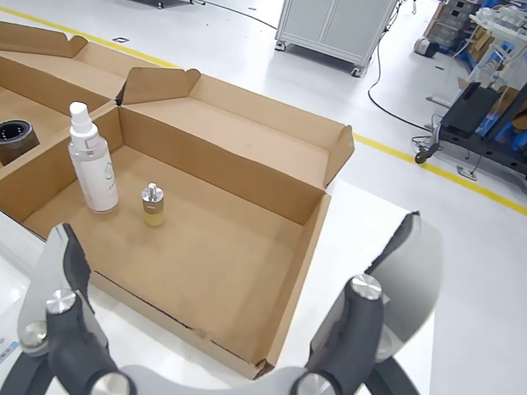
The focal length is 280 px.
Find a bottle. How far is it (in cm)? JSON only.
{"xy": [92, 166], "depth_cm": 30.0}
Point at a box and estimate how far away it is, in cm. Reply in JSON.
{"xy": [301, 259], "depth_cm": 27.7}
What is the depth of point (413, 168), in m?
1.607
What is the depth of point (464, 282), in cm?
109.1
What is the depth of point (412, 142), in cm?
179.4
